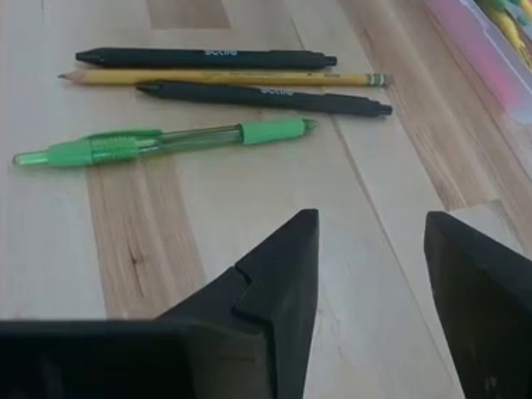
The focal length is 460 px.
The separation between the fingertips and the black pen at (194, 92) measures 162 millimetres.
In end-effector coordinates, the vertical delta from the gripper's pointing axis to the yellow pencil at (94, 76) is 11 millimetres up.
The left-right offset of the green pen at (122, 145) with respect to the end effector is 106 millimetres left.
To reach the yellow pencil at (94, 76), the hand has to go left.
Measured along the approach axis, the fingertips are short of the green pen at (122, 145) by 99 millimetres.
